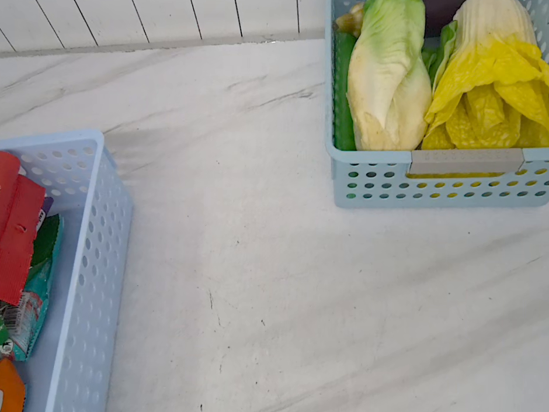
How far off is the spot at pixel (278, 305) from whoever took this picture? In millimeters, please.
335

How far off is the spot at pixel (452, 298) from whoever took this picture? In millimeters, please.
323

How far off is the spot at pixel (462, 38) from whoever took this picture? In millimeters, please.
380

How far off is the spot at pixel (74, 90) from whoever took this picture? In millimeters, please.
523

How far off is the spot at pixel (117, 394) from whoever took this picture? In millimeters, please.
313

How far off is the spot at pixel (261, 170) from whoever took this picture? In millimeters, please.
417

